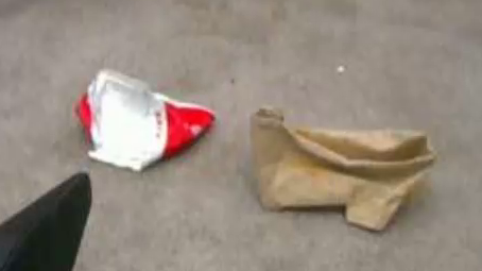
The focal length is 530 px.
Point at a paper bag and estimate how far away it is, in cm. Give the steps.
Position in the image: (338, 168)
Edge pixels: (251, 159), (420, 184)
Size in the image = √((420 - 251)² + (184 - 159)²) = 171 px
Real size ≈ 17.0 cm
Depth = focal length × real size / size in the image = 530 × 17.0 / 171 = 52.7 cm
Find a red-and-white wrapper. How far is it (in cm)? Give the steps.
Position in the image: (136, 120)
Edge pixels: (79, 104), (187, 148)
Size in the image = √((187 - 79)² + (148 - 104)²) = 117 px
Real size ≈ 13.5 cm
Depth = focal length × real size / size in the image = 530 × 13.5 / 117 = 61.2 cm
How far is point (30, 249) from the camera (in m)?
0.097
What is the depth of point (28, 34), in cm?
81.4
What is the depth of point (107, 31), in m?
0.824
